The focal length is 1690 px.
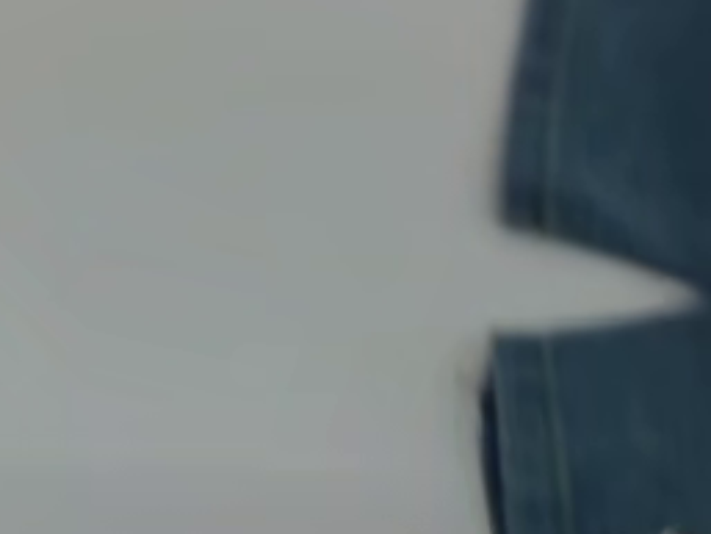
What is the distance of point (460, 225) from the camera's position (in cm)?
58.4

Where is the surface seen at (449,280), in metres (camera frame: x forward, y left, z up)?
(0.567, -0.031, -0.005)

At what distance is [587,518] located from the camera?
502 mm

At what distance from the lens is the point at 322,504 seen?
1.666ft

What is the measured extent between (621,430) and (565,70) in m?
0.162

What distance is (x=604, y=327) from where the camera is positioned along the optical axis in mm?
552

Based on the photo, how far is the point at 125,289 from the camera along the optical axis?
560 mm

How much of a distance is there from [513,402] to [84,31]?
0.229 m

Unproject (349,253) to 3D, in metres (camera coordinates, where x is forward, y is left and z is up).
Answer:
(0.574, 0.002, 0.005)

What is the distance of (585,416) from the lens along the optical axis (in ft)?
1.728

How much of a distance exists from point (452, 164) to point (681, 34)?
0.343 ft

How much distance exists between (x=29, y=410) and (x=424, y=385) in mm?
125

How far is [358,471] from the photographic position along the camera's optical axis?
20.32 inches

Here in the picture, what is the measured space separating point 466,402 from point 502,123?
12.6 cm

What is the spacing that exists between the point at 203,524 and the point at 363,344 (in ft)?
0.279

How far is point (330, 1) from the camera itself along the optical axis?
0.659 metres

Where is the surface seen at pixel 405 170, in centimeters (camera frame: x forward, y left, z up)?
(60.1, -1.7, 3.4)

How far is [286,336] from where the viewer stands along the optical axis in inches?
21.65
